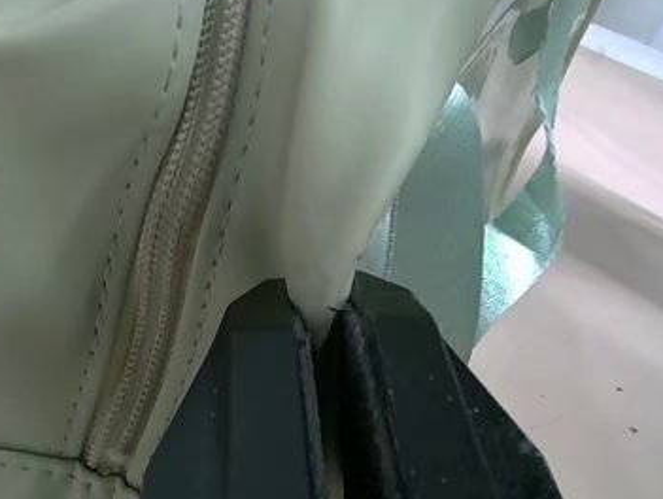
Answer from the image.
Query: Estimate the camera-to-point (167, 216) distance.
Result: 4 in
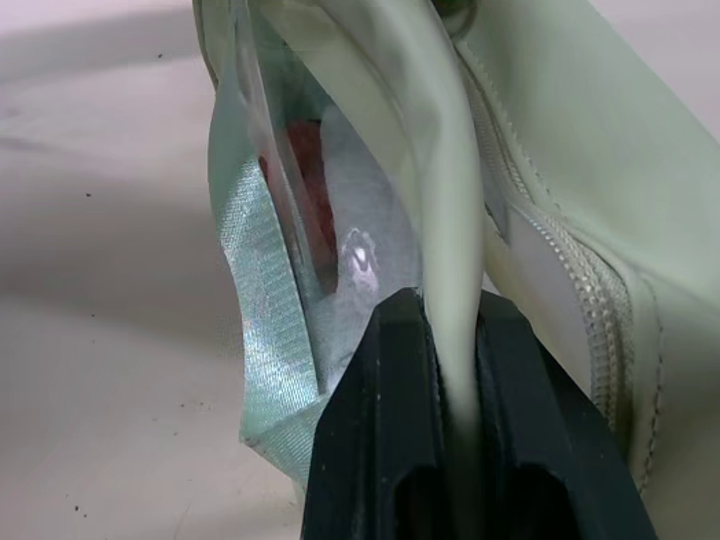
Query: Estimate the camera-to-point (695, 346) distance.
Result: 3 in
